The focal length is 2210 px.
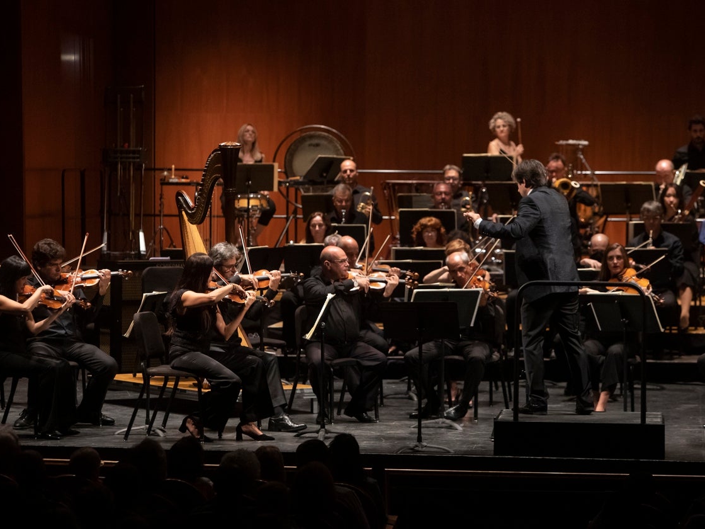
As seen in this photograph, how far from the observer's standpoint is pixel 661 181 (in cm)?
2103

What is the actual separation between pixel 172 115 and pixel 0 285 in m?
13.7

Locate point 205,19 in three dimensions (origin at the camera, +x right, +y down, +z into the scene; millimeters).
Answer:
(-1765, -2936, 26571)

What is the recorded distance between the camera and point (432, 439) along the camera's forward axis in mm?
13096

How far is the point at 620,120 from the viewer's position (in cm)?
2667

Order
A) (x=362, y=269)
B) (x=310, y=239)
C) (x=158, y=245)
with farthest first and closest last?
(x=158, y=245)
(x=310, y=239)
(x=362, y=269)

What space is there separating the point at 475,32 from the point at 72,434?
14311mm

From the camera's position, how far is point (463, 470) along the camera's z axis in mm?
11956

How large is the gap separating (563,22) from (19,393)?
12.0 m

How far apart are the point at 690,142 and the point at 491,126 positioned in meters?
2.11

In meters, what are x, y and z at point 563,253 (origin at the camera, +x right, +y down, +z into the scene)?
(1.26, -0.07, 13.23)

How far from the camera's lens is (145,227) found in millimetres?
26037

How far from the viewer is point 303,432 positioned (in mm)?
13522

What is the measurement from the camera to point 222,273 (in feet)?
46.2

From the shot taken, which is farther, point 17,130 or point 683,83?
point 683,83

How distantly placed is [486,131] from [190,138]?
11.9ft

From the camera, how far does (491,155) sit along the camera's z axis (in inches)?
842

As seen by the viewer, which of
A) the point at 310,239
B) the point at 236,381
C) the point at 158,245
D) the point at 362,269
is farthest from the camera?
the point at 158,245

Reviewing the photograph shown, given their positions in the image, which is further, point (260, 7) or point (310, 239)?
point (260, 7)

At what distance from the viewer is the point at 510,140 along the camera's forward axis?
26383 millimetres

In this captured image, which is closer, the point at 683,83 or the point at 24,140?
the point at 24,140

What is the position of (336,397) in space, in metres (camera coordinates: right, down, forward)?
(-0.12, 0.97, 16.14)

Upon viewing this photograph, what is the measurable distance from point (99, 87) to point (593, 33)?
19.6 feet
